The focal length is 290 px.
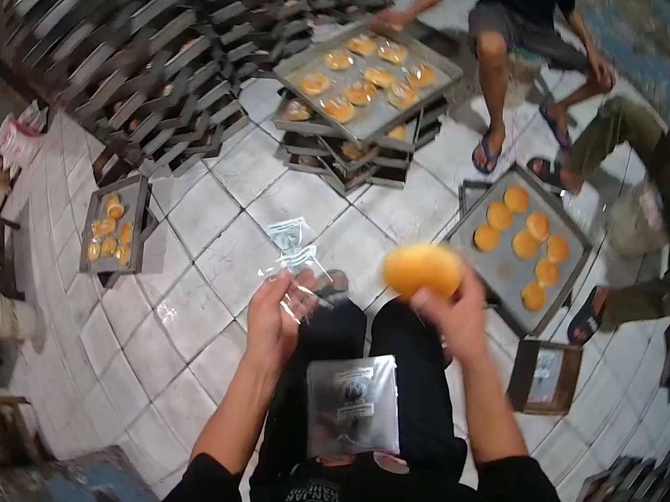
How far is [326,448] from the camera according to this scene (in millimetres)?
392

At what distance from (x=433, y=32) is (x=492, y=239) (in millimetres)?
1134

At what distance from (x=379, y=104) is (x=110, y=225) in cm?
131.2

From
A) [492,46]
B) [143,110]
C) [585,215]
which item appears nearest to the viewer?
[492,46]

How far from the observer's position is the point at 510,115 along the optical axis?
3.592 feet

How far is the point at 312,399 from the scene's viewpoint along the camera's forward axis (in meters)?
0.403

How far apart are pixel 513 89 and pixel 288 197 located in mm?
1096

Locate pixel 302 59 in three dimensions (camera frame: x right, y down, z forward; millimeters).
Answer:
(-113, -689, 883)

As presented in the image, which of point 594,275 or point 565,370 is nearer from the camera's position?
point 565,370

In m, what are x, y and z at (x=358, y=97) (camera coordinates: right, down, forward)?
(0.072, -0.447, 0.768)

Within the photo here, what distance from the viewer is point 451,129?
1073 millimetres

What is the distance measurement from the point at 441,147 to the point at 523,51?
1.824 feet

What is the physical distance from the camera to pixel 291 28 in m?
1.069

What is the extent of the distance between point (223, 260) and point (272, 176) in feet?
1.268

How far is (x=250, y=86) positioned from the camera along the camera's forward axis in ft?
4.207

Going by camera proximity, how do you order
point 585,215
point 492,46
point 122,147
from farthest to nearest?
1. point 122,147
2. point 585,215
3. point 492,46

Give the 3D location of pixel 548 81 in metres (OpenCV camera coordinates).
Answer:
(1.213, -0.953, 1.101)

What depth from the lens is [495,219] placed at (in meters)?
0.895

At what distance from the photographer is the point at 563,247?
82.9cm

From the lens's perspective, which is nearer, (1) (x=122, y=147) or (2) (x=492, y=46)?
(2) (x=492, y=46)

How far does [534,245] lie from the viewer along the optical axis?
0.853 metres

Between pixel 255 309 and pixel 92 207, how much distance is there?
56.12 inches
